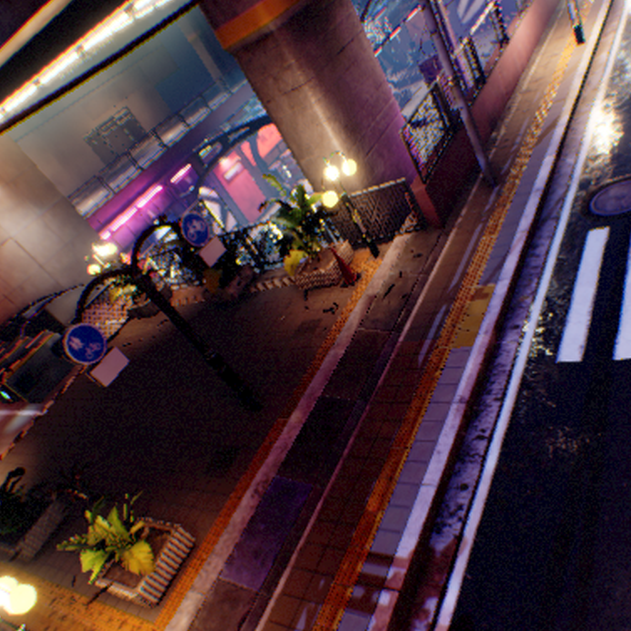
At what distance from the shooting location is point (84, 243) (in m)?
25.7

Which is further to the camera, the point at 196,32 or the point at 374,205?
the point at 196,32

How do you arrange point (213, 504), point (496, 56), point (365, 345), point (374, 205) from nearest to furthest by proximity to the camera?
point (213, 504), point (365, 345), point (374, 205), point (496, 56)

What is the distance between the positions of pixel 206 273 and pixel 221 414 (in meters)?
4.44

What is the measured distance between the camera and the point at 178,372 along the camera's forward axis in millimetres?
12652

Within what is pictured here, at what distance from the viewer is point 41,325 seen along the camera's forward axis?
64.0 feet

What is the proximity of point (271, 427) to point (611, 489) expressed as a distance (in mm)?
5381

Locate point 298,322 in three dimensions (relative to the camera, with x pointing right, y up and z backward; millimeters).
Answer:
(-290, -191, -11402)

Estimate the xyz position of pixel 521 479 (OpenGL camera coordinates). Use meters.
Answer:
(2.52, -2.01, -6.12)

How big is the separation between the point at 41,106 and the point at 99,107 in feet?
190

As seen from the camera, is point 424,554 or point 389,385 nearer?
point 424,554

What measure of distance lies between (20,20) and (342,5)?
678 centimetres

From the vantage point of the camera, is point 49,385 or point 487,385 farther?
point 49,385

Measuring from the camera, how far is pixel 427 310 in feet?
31.3

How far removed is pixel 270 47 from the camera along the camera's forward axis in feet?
36.4

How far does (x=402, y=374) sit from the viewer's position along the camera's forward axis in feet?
28.0

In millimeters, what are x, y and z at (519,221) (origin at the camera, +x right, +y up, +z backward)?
(3959, 1768, -10135)

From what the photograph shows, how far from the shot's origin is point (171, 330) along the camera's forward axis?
14865mm

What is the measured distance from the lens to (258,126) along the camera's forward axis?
27405mm

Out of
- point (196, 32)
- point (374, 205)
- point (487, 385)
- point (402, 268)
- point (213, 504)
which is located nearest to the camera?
point (487, 385)

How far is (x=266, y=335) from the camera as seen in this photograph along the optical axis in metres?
11.7

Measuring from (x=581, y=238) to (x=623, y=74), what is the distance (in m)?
6.80

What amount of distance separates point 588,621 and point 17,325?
69.3ft
